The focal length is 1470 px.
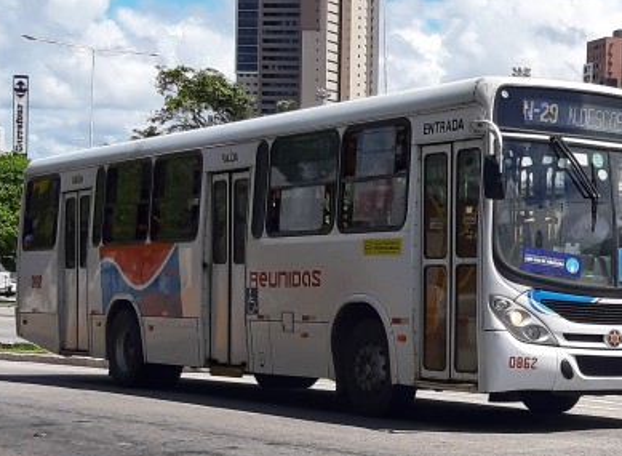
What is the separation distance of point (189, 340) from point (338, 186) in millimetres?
3986

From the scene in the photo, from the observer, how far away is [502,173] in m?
13.4

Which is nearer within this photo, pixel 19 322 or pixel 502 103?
pixel 502 103

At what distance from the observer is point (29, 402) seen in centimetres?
1777

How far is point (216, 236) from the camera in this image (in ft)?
59.9

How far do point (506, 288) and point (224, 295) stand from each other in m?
5.48

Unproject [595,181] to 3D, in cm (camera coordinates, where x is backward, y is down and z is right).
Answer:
(-1394, -44, 272)

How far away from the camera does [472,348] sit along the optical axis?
13562 millimetres

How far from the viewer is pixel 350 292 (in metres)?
15.3

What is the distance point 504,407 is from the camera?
57.4ft

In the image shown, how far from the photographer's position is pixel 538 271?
13457 millimetres

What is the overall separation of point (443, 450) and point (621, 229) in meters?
3.07

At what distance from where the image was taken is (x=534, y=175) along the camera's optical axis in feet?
45.1

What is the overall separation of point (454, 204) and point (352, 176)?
1.89 metres

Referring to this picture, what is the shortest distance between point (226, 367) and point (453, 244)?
193 inches

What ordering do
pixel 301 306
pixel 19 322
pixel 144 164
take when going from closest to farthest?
1. pixel 301 306
2. pixel 144 164
3. pixel 19 322

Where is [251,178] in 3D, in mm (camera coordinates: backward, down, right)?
(-17571, -591, -703)

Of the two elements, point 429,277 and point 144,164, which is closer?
point 429,277

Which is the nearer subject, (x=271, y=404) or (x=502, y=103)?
(x=502, y=103)

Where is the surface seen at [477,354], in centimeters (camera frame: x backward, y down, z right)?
(-1346, 116, 153)

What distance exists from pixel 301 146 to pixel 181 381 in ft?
24.1

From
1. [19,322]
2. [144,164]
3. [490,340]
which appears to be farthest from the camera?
[19,322]

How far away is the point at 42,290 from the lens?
2329 cm
